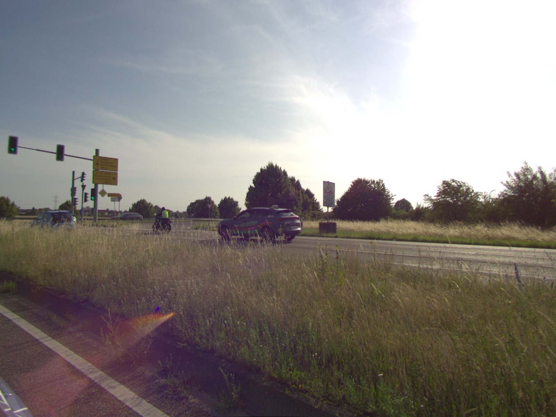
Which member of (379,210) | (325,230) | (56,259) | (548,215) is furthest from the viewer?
(379,210)

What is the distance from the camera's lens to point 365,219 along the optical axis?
59803 mm

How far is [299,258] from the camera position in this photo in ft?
25.5

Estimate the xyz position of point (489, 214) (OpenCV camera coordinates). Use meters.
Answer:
(20.59, 0.56, 34.45)

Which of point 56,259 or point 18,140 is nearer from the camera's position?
point 56,259

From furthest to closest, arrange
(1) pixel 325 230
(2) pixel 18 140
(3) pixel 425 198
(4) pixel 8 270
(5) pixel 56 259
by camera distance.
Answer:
(3) pixel 425 198 > (2) pixel 18 140 > (1) pixel 325 230 > (5) pixel 56 259 > (4) pixel 8 270

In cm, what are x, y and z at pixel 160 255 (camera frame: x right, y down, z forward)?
(-282, 110, 820)

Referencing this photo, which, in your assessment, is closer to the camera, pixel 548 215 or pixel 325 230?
pixel 325 230

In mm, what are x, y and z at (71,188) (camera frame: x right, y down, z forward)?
(-29829, -2771, 49277)

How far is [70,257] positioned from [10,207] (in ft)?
252

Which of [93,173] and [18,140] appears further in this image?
[93,173]

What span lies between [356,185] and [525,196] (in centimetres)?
3037

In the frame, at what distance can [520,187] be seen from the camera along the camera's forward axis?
36593 millimetres

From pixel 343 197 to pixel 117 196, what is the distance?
39948 millimetres

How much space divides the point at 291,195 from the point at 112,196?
1900 centimetres

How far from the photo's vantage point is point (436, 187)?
38.6m

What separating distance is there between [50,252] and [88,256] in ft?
3.67

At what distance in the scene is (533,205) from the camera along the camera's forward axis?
1387 inches

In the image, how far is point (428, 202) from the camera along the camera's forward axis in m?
37.8

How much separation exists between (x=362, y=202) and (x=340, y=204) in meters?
4.57

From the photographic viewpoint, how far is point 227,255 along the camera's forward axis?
8574 mm

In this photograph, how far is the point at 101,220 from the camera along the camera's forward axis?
4258 cm

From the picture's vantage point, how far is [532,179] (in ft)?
116
